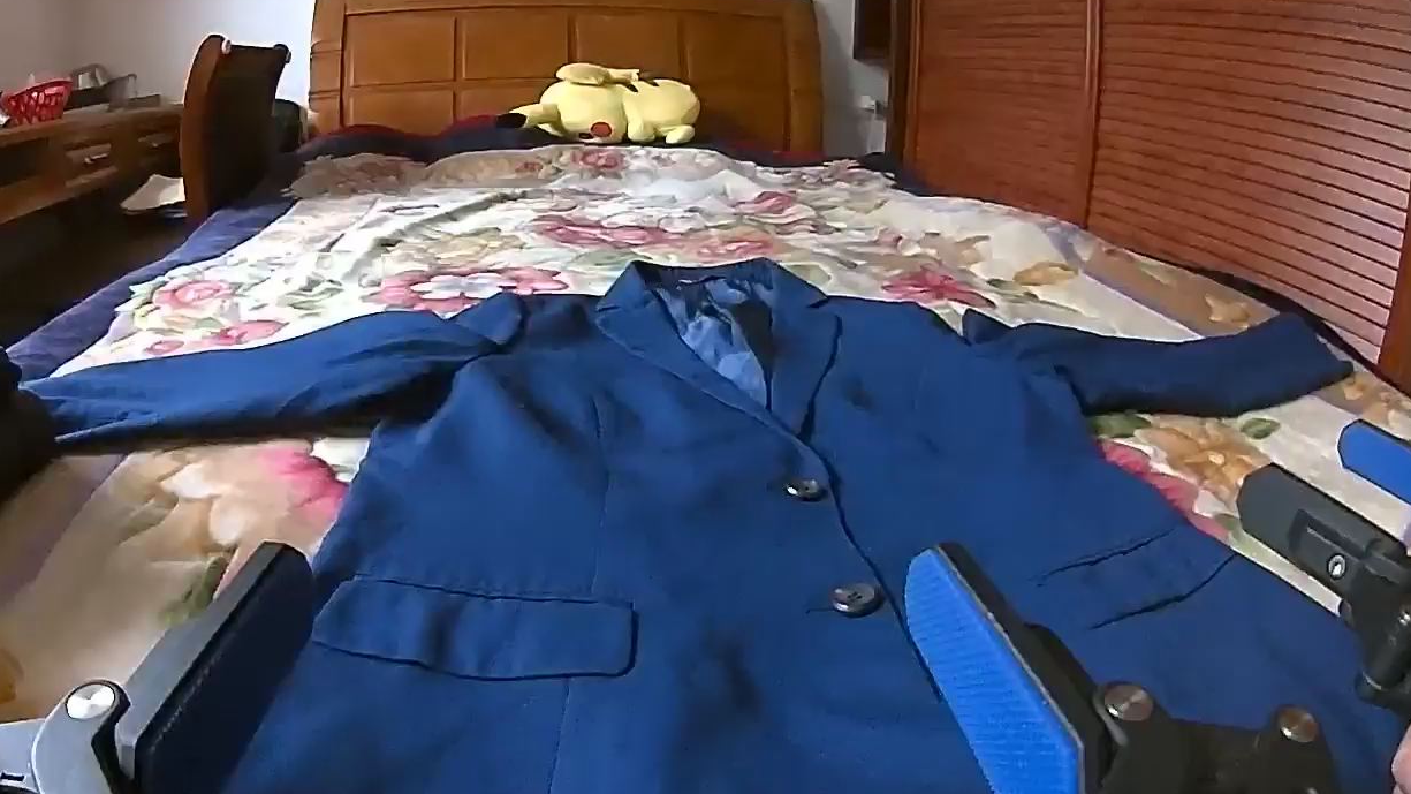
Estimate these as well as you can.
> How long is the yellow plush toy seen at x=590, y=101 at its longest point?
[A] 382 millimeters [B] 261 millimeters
[A] 382 millimeters
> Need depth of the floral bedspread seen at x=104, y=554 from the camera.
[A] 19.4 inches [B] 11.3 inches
[B] 11.3 inches
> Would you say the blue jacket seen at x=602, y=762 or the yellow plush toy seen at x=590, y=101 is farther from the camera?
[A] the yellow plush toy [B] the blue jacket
[A] the yellow plush toy
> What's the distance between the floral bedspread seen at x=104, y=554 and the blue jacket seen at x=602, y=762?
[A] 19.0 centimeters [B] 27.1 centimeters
[B] 27.1 centimeters
